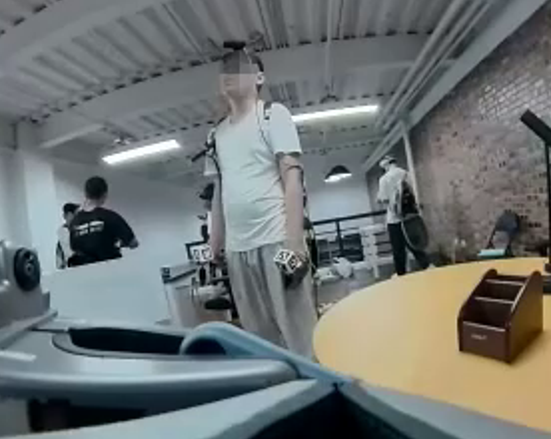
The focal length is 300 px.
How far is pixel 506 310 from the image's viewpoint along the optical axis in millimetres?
403

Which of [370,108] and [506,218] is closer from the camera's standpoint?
[506,218]

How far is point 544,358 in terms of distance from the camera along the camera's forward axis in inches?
13.07

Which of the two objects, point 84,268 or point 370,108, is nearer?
point 84,268

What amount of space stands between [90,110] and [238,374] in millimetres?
4509

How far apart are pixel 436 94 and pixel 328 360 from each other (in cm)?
428.2

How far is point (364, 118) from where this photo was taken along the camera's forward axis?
4846 millimetres

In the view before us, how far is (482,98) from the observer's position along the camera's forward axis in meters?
2.582

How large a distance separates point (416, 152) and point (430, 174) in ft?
2.165

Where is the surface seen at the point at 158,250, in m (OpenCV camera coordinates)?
(-2.217, 0.567, 5.676)

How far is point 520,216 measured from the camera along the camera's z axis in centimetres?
226.1

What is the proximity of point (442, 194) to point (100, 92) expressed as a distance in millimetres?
4909

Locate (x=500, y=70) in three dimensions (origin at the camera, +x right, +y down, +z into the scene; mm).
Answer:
(2041, -1457, 2181)

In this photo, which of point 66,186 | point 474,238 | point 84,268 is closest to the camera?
point 84,268

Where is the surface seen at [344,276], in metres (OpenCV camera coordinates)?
(1.098, 0.926, 4.714)

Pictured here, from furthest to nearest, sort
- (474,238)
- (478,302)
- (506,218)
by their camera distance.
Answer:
1. (474,238)
2. (506,218)
3. (478,302)

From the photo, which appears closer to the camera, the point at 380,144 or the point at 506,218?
the point at 506,218

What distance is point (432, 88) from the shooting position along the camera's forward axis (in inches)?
147.21

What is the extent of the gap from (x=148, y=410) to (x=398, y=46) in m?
3.824

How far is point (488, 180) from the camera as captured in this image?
2.753m

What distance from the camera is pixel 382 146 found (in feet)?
16.132

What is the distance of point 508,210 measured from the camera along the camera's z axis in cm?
244.3

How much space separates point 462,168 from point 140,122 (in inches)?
191.18
